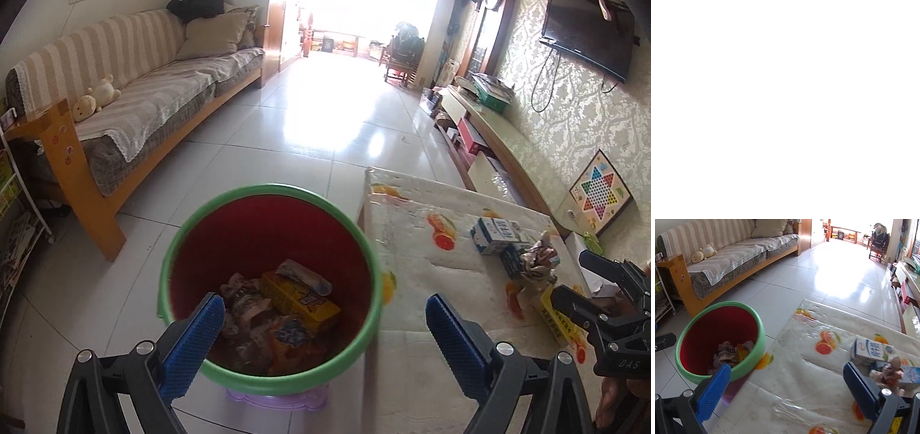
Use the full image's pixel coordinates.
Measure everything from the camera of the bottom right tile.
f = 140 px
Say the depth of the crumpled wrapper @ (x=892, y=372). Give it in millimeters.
168 mm
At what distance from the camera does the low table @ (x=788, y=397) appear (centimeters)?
23 cm
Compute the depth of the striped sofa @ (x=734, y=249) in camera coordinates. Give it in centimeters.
117 cm
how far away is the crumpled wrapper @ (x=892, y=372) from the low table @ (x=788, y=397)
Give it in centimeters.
19 cm
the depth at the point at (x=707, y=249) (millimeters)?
1027 mm
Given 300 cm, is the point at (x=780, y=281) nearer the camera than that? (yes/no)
yes
